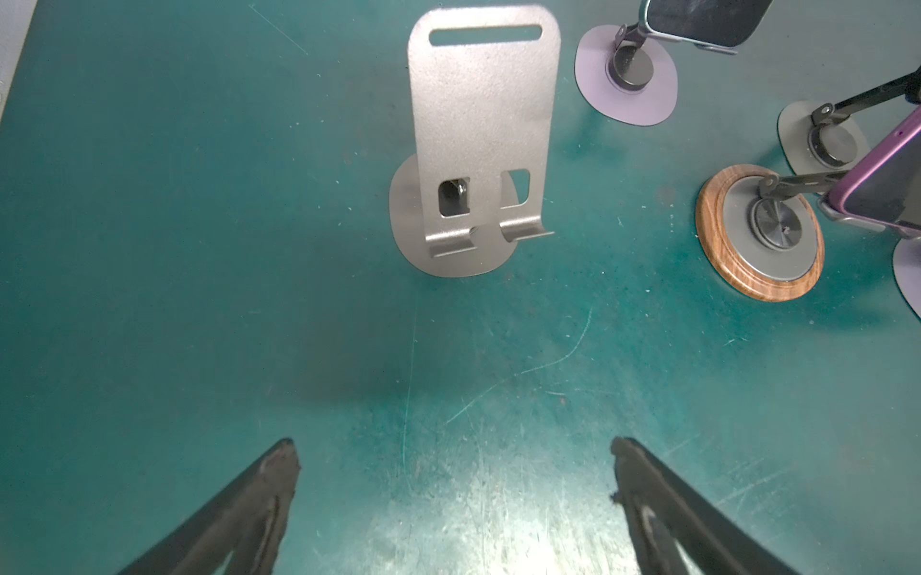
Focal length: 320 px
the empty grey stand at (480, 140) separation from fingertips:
4 inches
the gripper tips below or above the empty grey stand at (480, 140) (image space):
below
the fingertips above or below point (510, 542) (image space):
above
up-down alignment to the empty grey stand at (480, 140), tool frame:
up by 3 inches
